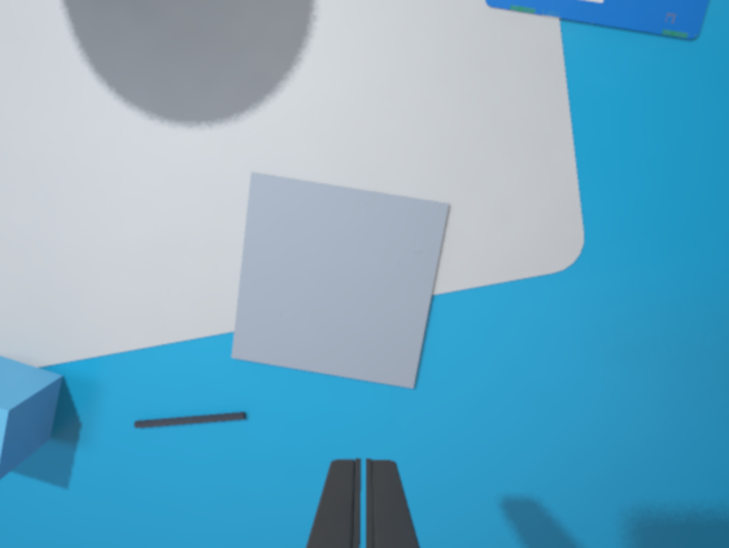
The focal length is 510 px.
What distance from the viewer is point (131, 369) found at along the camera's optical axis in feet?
0.815

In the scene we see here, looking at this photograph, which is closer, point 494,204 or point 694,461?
point 494,204

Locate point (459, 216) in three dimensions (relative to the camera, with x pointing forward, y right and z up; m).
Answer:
(0.225, 0.042, 0.025)

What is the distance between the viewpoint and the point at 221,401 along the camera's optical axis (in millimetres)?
250

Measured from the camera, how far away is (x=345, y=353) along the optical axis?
239mm

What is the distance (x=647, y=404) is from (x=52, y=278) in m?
0.288

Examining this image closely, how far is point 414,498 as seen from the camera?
0.257m

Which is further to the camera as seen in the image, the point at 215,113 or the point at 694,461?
the point at 694,461

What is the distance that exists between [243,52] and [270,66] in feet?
0.042

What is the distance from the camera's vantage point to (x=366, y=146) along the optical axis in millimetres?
221

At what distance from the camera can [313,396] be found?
9.74 inches

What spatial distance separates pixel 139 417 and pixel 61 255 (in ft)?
0.288

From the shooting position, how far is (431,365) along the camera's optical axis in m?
0.242

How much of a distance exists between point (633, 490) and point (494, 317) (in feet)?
0.370

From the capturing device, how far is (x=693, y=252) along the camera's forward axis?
0.226m

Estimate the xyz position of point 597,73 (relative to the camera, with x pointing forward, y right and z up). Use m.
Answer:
(0.212, 0.096, 0.083)
